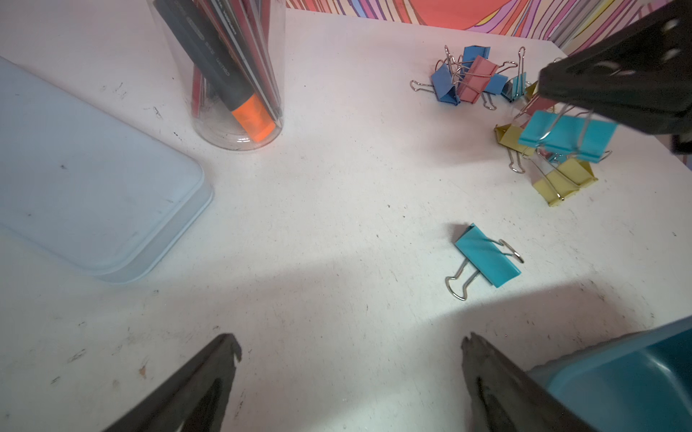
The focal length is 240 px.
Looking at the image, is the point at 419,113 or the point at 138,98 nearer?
the point at 138,98

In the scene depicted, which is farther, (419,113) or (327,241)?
(419,113)

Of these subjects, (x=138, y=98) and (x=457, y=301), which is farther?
(x=138, y=98)

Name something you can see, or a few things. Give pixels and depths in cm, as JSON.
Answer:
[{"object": "pastel folded-metal binder clips", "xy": [472, 77], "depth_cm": 33.4}, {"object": "light blue binder clip", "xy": [567, 134], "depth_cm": 18.6}]

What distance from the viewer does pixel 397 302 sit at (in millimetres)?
193

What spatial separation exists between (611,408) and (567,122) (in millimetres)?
213

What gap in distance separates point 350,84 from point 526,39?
52.8 cm

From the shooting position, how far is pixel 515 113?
1.267 feet

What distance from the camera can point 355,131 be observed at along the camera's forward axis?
276 millimetres

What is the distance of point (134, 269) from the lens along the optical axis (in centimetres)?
14.9

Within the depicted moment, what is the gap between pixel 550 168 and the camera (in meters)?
0.334

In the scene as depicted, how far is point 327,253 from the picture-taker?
0.652ft

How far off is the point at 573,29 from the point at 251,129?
2.725ft

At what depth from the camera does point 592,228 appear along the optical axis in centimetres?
29.3

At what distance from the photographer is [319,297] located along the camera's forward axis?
0.181 meters

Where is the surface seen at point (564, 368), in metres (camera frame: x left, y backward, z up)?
(-0.115, -0.128, -0.077)

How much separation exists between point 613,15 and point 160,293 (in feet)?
3.066

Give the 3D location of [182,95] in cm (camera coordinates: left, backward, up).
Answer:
(16.5, -24.1, 11.0)
